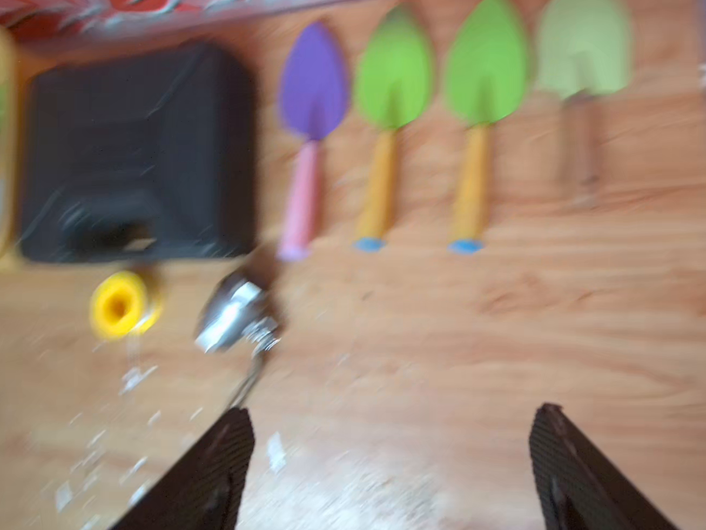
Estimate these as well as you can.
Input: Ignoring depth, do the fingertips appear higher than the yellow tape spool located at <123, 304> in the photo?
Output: No.
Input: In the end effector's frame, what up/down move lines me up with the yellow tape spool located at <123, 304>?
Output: 6.2 in down.
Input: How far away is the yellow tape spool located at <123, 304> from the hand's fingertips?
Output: 15.8 in.
